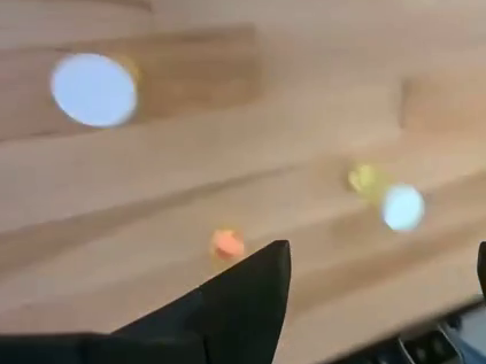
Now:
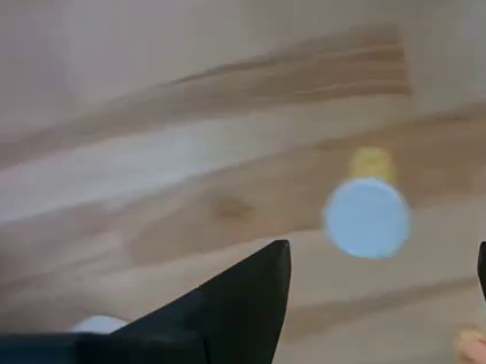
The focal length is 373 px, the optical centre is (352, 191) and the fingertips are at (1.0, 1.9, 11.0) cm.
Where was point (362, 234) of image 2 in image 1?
[91, 102]
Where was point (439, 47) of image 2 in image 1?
out of view
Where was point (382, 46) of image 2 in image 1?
out of view
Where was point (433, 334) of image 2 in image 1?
[190, 238]
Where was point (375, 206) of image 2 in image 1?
[105, 76]
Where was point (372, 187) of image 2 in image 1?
[100, 59]
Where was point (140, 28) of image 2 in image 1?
out of view
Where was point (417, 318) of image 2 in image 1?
[174, 222]
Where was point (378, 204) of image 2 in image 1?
[108, 74]
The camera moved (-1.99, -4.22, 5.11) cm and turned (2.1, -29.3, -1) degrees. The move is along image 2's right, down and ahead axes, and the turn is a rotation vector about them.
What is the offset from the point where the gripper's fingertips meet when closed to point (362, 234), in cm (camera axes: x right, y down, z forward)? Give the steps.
Same point in image 1: (91, 102)
Lens distortion: small
Corrected for the turn = (91, 102) rotated by (-2.1, 29.3, 1) degrees = (317, 129)
Shift in y = 129 - 234 = -105 px
Pixels from centre = 129 - 191 = -62 px
Depth = (focal length × move down - pixels from centre × move ahead) / shift = (373 × (-4.22) - (-62) × 5.11) / (-105) = (-1574.06 - (-316.82)) / (-105) = -1257.24 / (-105) = 12.0 cm
Right of the camera = (x - centre x) × depth / focal length = (362 - 352) × 12.0 / 373 = 0.3 cm
Down from the camera = (y - centre y) × depth / focal length = (234 - 191) × 12.0 / 373 = 1.4 cm
Offset = (right, down, depth) - fingertips = (0.3, 1.4, 12.0) - (1.0, 1.9, 11.0) = (-0.7, -0.5, 1.0) cm
Between the fingers? maybe
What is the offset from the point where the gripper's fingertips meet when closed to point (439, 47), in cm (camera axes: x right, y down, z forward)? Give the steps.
Same point in image 1: out of view, so can't triangulate
Depth by eye ≈ 15.3 cm
Right of the camera = (x - centre x) × depth / focal length = (439 - 352) × 15.3 / 373 = 3.6 cm
Down from the camera = (y - centre y) × depth / focal length = (47 - 191) × 15.3 / 373 = -5.9 cm
Offset = (right, down, depth) - fingertips = (3.6, -5.9, 15.3) - (1.0, 1.9, 11.0) = (2.6, -7.8, 4.3) cm
Between the fingers? no
